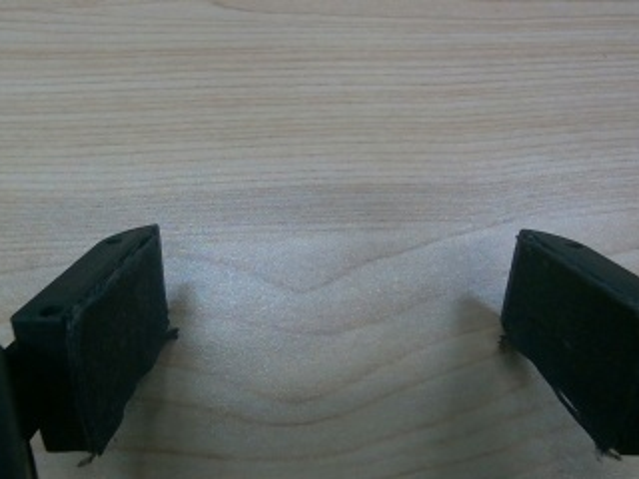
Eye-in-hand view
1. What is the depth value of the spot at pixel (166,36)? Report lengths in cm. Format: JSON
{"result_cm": 13.9}
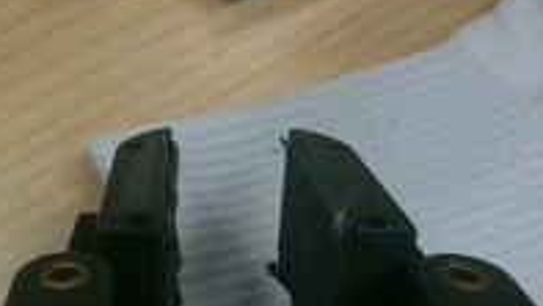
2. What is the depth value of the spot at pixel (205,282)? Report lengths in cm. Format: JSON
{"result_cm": 11.4}
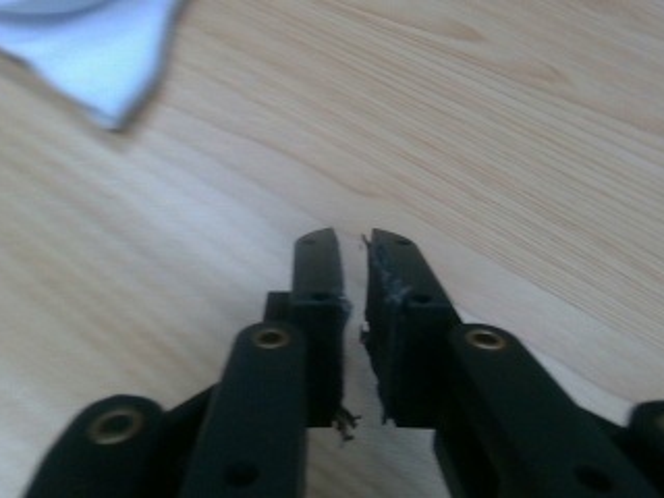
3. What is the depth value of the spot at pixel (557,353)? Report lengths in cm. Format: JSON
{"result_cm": 13.1}
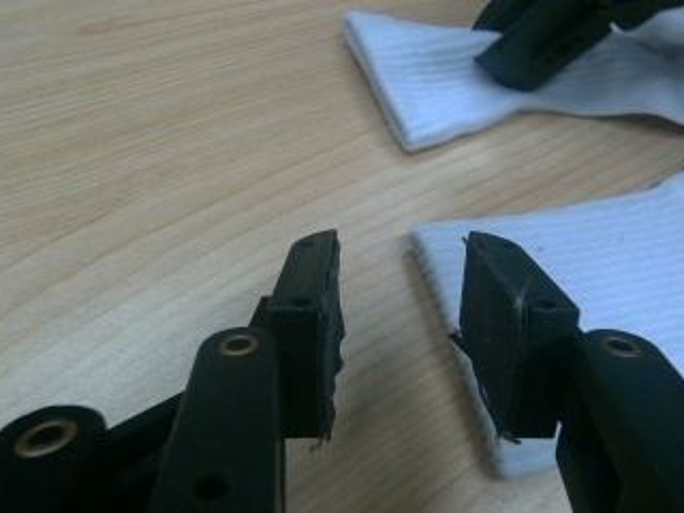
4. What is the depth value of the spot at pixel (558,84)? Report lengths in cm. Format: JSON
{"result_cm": 17.4}
